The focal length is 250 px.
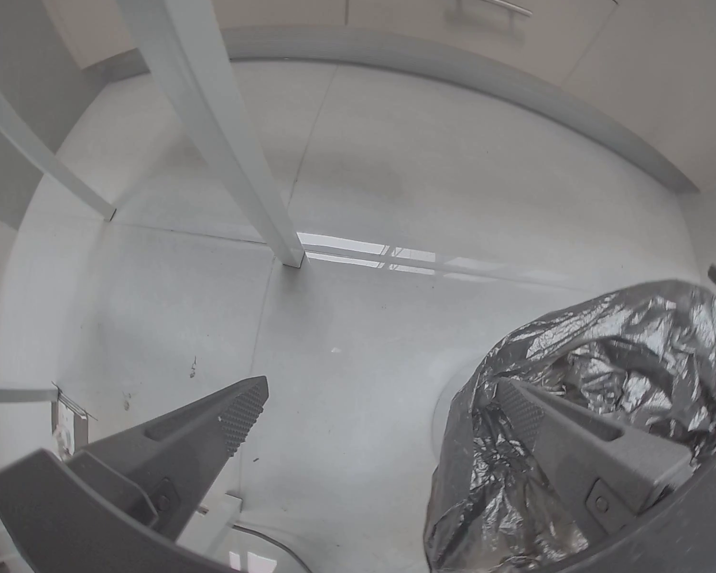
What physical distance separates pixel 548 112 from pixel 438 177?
0.43 meters

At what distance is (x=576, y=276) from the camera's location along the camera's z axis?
33.7cm

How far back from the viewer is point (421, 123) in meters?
0.39

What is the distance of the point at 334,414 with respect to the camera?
28.2 centimetres

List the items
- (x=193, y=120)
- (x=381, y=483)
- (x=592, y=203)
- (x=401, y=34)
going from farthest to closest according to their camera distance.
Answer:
(x=592, y=203), (x=401, y=34), (x=381, y=483), (x=193, y=120)

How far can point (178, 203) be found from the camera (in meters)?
0.34

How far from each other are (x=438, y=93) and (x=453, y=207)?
29.9cm

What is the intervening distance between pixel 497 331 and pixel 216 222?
17.02 inches

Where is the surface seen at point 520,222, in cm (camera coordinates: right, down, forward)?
(27.3, -10.4, 35.4)

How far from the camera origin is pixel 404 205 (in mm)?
350

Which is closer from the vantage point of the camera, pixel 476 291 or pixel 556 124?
pixel 476 291

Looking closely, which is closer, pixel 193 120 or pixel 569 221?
pixel 193 120

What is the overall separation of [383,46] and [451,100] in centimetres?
18.8

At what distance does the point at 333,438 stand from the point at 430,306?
206 millimetres

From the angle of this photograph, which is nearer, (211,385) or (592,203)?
(211,385)

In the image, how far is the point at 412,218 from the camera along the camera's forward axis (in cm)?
34.6

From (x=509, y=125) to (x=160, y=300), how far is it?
719mm

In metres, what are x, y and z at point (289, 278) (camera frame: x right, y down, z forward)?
(-0.089, -0.010, 0.318)

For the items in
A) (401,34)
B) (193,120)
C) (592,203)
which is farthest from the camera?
(592,203)

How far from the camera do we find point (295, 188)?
1.147 feet

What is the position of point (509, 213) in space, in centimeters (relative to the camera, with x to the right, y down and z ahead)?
(25.3, -11.8, 35.6)

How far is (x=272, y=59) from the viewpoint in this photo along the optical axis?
428 mm

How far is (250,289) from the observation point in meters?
0.31
